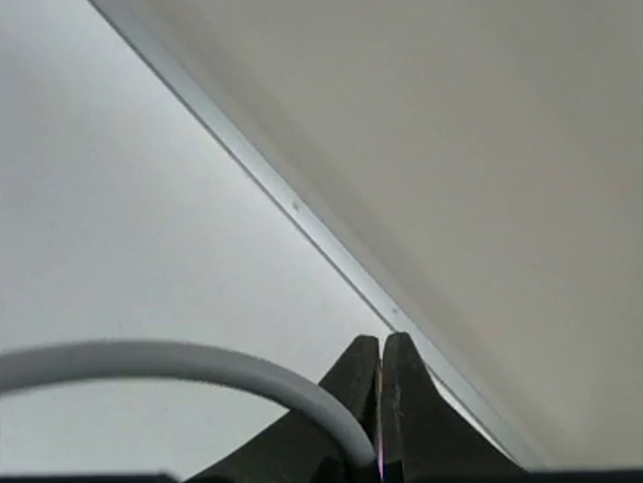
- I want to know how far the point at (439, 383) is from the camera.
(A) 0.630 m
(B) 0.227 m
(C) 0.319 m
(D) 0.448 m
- A
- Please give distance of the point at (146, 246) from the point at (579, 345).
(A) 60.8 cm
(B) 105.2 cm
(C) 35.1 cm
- C
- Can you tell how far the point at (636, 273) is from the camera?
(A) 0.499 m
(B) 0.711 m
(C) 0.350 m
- A
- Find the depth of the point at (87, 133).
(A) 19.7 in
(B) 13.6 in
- A
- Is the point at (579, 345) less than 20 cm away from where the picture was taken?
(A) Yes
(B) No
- B
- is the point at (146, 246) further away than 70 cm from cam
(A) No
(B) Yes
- A
